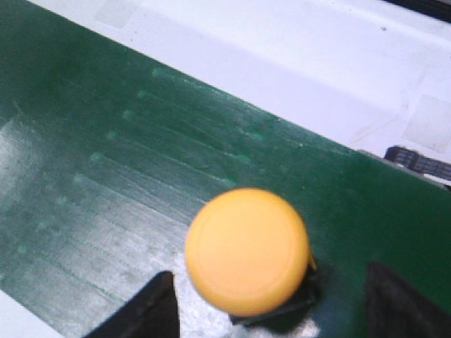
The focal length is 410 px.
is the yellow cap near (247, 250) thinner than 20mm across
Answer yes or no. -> no
